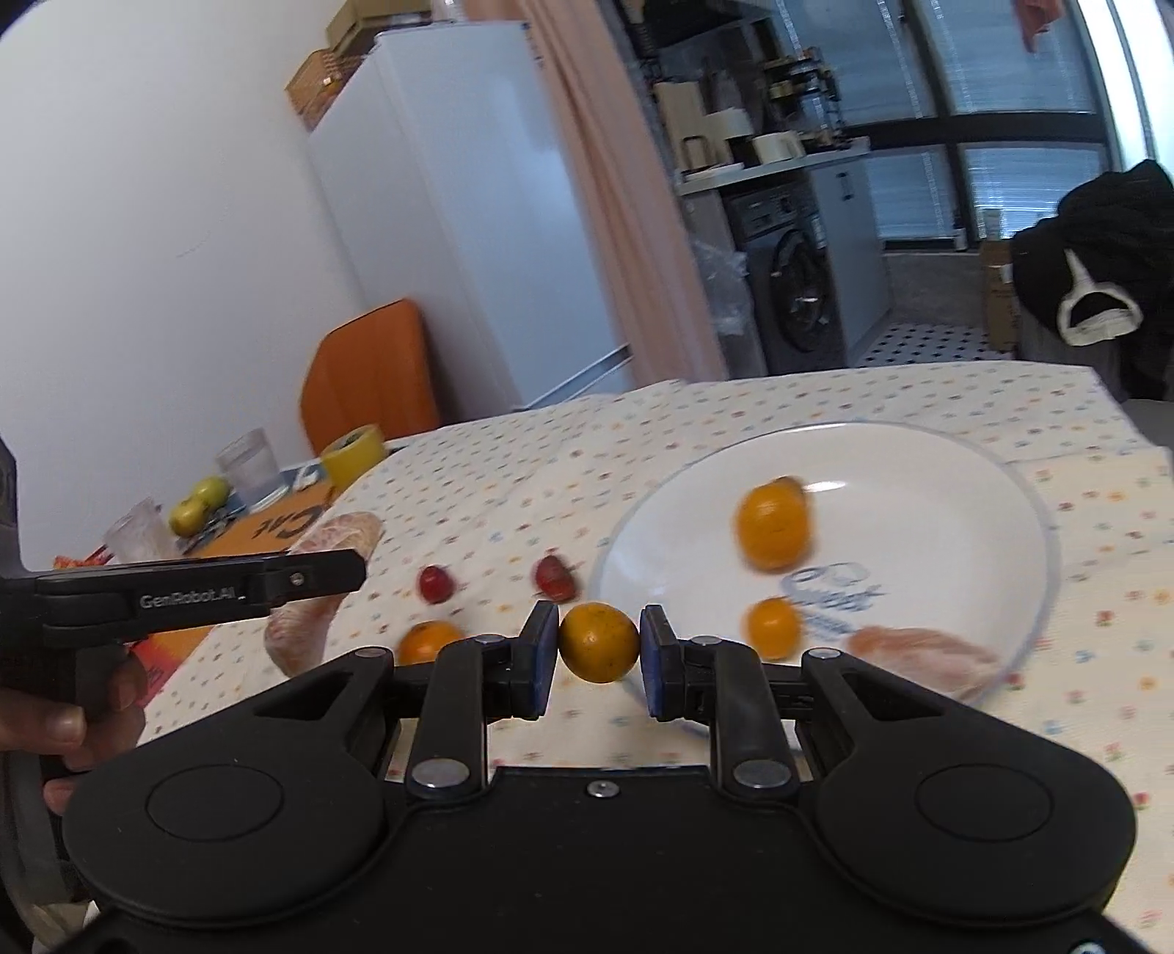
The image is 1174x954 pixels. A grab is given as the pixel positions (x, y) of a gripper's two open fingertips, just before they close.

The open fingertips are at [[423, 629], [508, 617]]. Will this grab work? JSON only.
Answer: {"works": false, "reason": "misses"}

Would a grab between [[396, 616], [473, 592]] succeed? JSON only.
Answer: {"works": false, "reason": "misses"}

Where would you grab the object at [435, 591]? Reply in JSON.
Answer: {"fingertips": [[402, 611], [473, 570]]}

